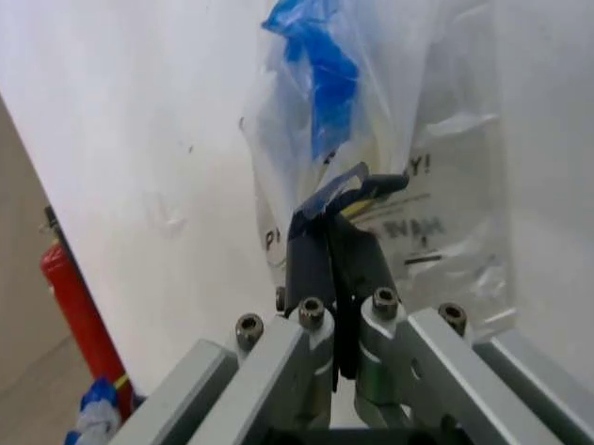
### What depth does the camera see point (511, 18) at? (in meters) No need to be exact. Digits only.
0.24

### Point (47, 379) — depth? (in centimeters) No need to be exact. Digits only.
151

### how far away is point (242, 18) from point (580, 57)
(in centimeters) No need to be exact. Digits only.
32

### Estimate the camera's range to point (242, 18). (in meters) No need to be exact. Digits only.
0.36

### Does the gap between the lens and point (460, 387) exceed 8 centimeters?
no

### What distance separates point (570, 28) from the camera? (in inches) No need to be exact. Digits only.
9

